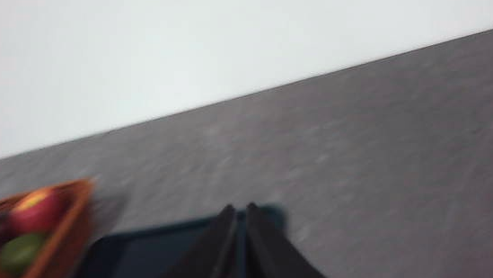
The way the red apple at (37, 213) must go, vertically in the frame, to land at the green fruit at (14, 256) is down.
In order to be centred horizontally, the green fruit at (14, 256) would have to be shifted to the right.
